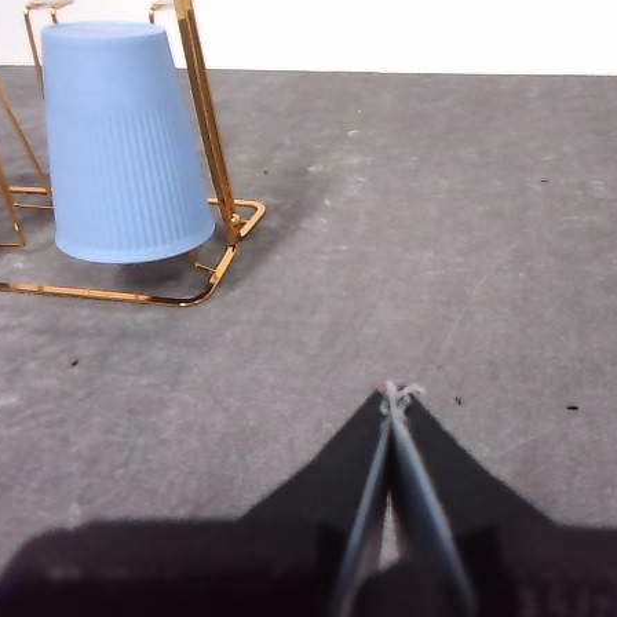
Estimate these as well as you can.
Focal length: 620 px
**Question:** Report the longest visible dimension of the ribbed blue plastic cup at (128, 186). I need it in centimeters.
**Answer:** I'd guess 11.5 centimeters.

